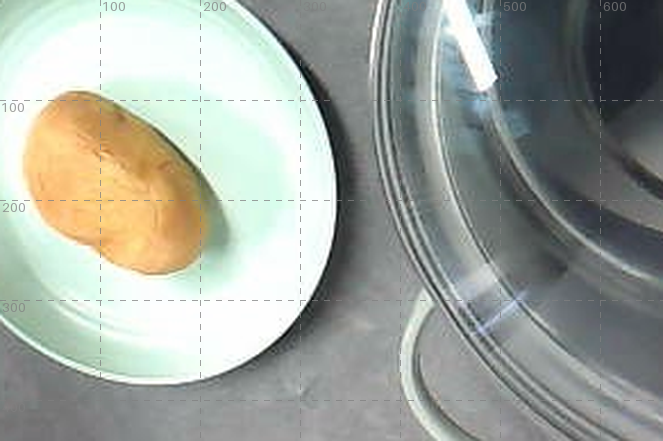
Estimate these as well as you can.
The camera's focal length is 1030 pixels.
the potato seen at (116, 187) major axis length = 9.3 cm.
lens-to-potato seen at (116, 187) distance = 44.2 cm.
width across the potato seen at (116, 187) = 6.0 cm.
